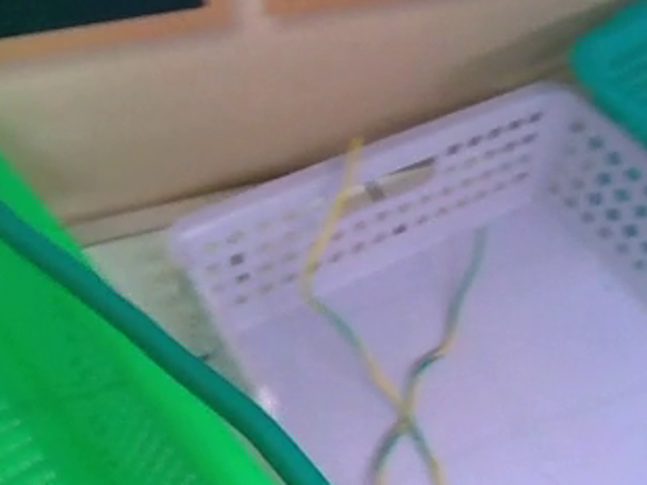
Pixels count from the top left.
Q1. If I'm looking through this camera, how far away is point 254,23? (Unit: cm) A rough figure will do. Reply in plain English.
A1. Measured from the camera, point 254,23 is 47 centimetres away.

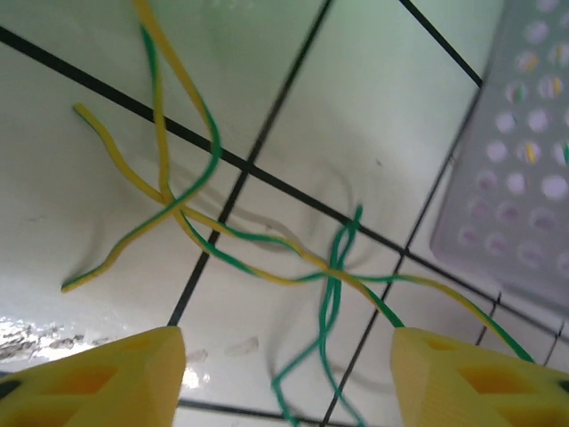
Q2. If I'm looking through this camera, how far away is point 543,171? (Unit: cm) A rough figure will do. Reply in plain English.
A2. Measured from the camera, point 543,171 is 15 centimetres away.

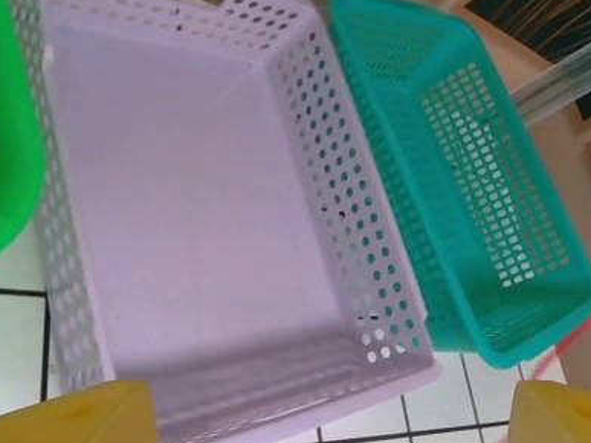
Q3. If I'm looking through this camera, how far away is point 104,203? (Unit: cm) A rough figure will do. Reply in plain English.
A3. Measured from the camera, point 104,203 is 42 centimetres away.

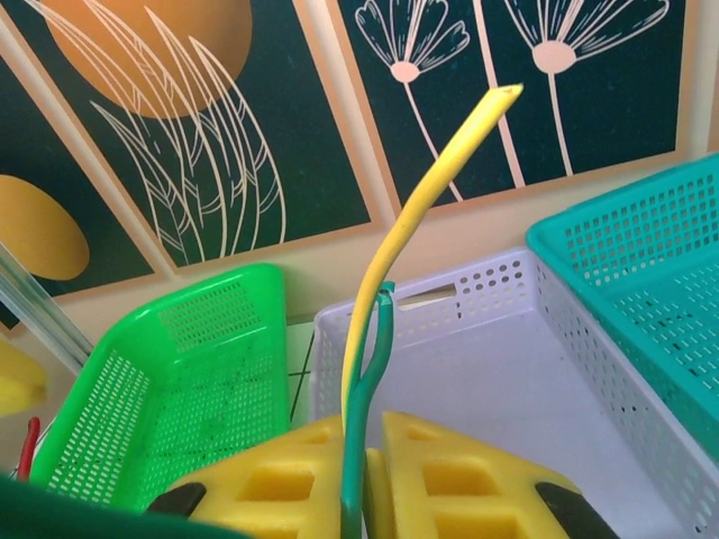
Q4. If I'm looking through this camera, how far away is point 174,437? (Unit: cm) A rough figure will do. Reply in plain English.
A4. Measured from the camera, point 174,437 is 53 centimetres away.

